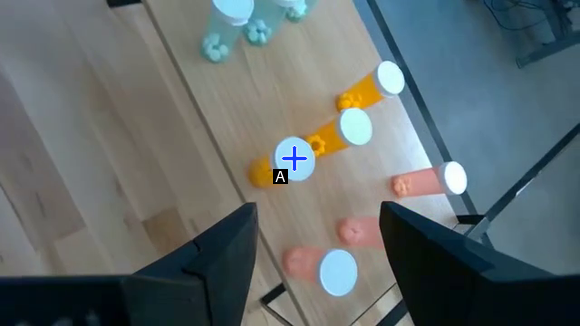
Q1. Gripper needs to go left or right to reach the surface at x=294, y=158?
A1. left

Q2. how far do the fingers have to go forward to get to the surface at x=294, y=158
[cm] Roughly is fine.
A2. 7

